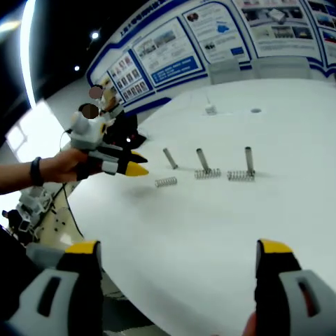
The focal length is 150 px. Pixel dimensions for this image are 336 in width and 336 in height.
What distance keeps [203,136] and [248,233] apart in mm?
313

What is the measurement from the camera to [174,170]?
36.0 centimetres

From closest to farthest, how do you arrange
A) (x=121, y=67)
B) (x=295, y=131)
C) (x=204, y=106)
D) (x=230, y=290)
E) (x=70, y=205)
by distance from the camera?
(x=230, y=290) → (x=295, y=131) → (x=70, y=205) → (x=204, y=106) → (x=121, y=67)

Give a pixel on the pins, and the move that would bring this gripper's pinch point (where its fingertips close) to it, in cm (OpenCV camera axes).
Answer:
(201, 159), offset (5.3, -8.2, 16.0)

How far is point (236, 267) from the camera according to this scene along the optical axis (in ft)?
0.46

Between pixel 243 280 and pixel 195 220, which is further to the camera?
pixel 195 220

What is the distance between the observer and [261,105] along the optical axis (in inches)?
16.40

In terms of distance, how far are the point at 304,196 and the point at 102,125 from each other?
0.39 meters

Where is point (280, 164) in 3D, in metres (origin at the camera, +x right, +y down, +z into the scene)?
(0.211, -0.008, 0.219)

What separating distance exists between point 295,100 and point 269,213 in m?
0.49

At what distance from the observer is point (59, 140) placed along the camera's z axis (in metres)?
3.24

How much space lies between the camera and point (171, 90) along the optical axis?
249.5 centimetres

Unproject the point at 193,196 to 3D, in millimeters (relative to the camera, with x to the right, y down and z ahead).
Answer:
(48, 53, 270)

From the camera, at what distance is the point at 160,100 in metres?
2.83

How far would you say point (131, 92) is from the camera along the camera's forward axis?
3.07 metres

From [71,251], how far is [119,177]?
16.10 inches

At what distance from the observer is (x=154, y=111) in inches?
123.66

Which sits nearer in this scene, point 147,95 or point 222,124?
point 222,124
